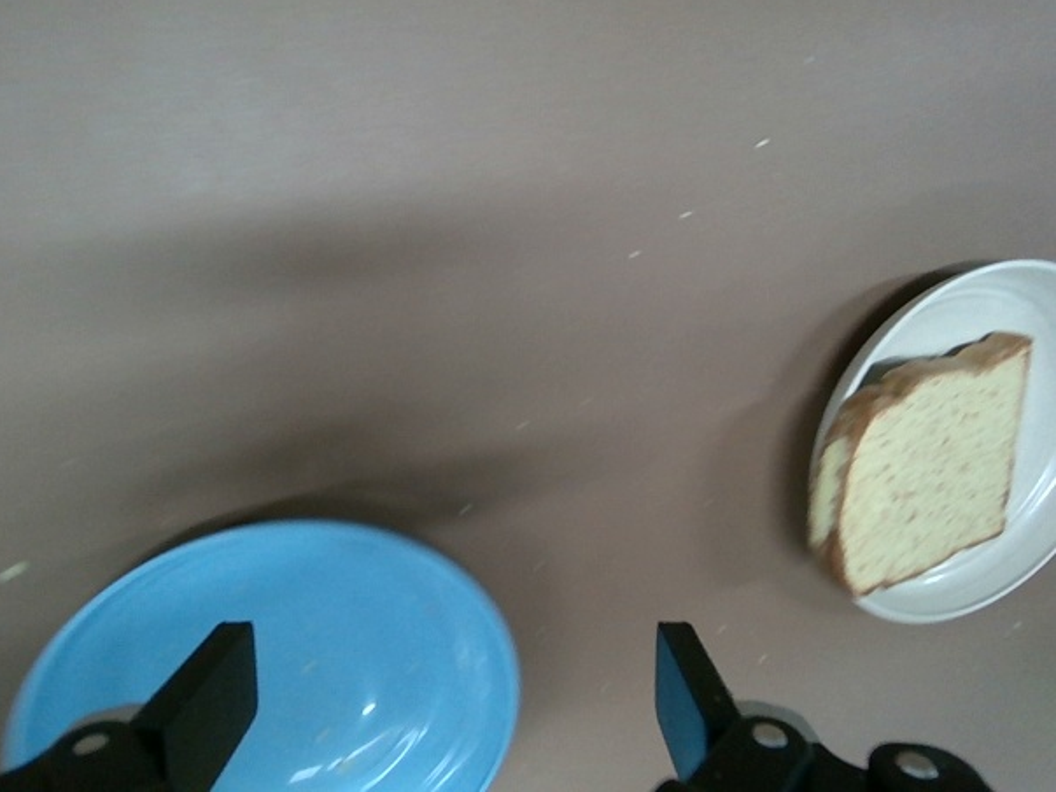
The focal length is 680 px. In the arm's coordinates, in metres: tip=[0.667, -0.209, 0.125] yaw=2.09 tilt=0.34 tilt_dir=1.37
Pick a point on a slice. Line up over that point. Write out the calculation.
Slice: at (913, 475)
Spot straight below the gripper: (394, 433)
Offset right in the image ≈ 0.240 m
Offset up in the image ≈ -0.038 m
Image right, in the arm's axes = (cos(yaw), sin(yaw)) = (cos(2.09), sin(2.09)) = (-0.496, 0.868)
Image up, in the arm's axes = (-sin(yaw), cos(yaw)) = (-0.868, -0.496)
Move = offset right × image right + offset up × image up = 0.240 × (-0.496, 0.868) + (-0.038) × (-0.868, -0.496) = (-0.086, 0.227) m
New position = tip + move = (0.667, -0.209) + (-0.086, 0.227) = (0.581, 0.018) m
Distance to move = √((-0.086)² + 0.227²) = 0.243 m
Lined up before the move (within 0.02 m)? 0.243 ≥ 0.02, so no
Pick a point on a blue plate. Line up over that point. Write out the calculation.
Blue plate: at (387, 670)
Spot straight below the gripper: (394, 433)
Offset right in the image ≈ -0.013 m
Offset up in the image ≈ -0.111 m
Image right, in the arm's axes = (cos(yaw), sin(yaw)) = (cos(2.09), sin(2.09)) = (-0.496, 0.868)
Image up, in the arm's axes = (-sin(yaw), cos(yaw)) = (-0.868, -0.496)
Move = offset right × image right + offset up × image up = -0.013 × (-0.496, 0.868) + (-0.111) × (-0.868, -0.496) = (0.103, 0.044) m
New position = tip + move = (0.667, -0.209) + (0.103, 0.044) = (0.770, -0.165) m
Distance to move = √(0.103² + 0.044²) = 0.112 m
Lined up before the move (within 0.02 m)? 0.112 ≥ 0.02, so no
